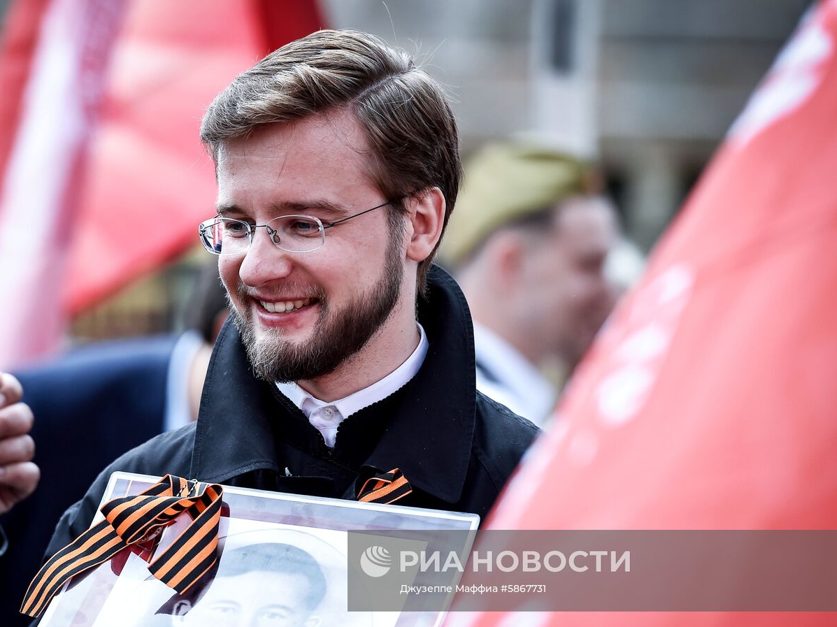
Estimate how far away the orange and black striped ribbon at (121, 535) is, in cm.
400.2
